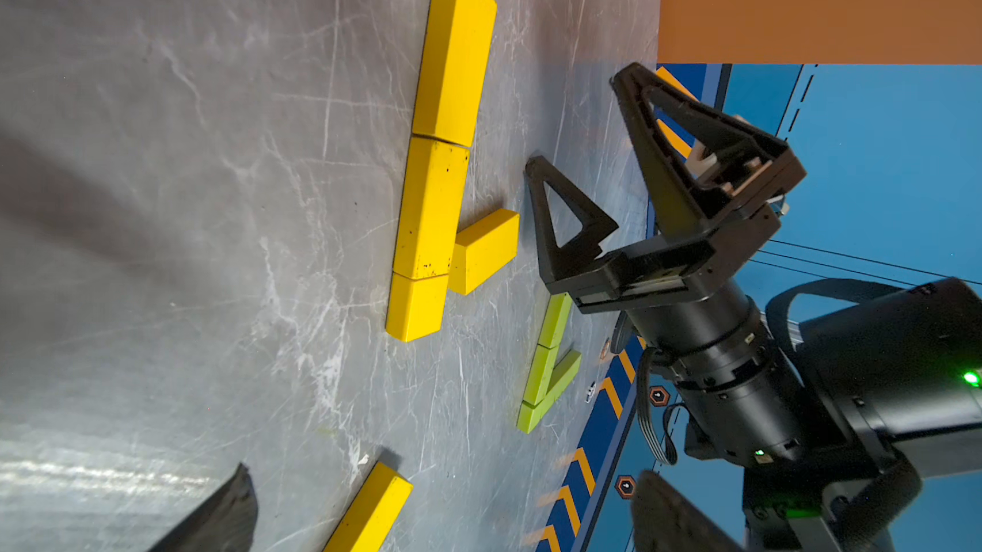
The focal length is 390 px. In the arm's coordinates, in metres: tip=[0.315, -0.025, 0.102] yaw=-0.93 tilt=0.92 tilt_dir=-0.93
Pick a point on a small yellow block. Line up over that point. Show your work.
Small yellow block: at (415, 310)
Where the gripper would land: (258, 351)
Offset right in the image ≈ 0.070 m
Offset up in the image ≈ -0.012 m (measured in the arm's xy plane; from this camera angle, the point appears above the landing spot)
Image right, in the arm's axes = (cos(yaw), sin(yaw)) = (cos(-0.93), sin(-0.93)) = (0.598, -0.802)
Image up, in the arm's axes = (-sin(yaw), cos(yaw)) = (0.802, 0.598)
Move = offset right × image right + offset up × image up = 0.070 × (0.598, -0.802) + (-0.012) × (0.802, 0.598) = (0.032, -0.063) m
Goal = tip + move = (0.315, -0.025) + (0.032, -0.063) = (0.347, -0.088) m
Length of the move = √(0.032² + (-0.063)²) = 0.071 m
Lined up before moving (within 0.02 m)? 0.071 ≥ 0.02, so no
